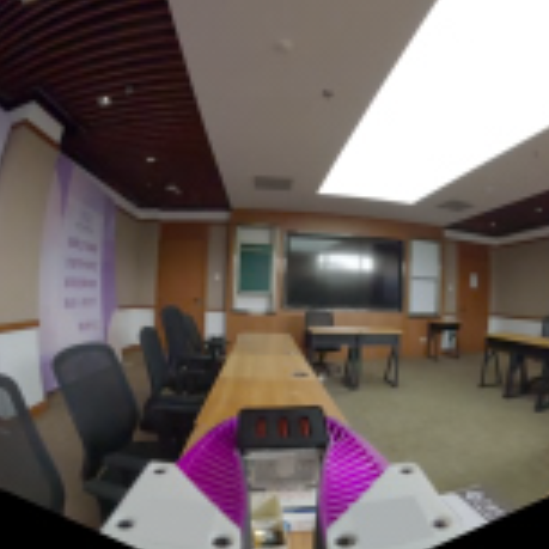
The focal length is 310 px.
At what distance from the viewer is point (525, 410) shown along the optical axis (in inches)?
90.90

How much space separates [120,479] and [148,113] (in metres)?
2.642

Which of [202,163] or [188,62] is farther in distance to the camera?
[202,163]

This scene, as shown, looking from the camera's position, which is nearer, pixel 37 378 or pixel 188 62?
pixel 188 62

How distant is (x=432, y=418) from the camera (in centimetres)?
254.8

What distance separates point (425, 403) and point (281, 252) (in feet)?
11.373

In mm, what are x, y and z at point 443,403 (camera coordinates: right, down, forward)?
(1875, 1409, 2912)

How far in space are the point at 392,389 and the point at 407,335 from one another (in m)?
2.302

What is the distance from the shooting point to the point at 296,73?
181.8 cm

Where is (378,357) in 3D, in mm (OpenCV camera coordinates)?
(1883, 1475, 5337)

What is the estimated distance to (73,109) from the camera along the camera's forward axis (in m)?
1.968

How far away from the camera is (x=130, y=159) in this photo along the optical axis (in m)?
3.209

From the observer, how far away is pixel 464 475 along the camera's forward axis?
1449 mm

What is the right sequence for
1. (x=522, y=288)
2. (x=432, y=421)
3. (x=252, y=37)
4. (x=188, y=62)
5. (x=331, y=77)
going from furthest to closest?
1. (x=522, y=288)
2. (x=432, y=421)
3. (x=331, y=77)
4. (x=188, y=62)
5. (x=252, y=37)

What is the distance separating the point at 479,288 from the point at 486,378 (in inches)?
111.38

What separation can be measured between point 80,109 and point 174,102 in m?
0.863

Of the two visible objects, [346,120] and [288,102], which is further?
[346,120]

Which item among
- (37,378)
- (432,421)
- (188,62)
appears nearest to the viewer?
(188,62)

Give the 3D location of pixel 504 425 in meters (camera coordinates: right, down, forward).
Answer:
(2.171, 1.382, 2.094)

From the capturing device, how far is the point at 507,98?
1470mm

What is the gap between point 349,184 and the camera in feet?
13.060

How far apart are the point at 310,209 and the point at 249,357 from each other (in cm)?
388.2

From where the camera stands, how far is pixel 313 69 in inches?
69.25
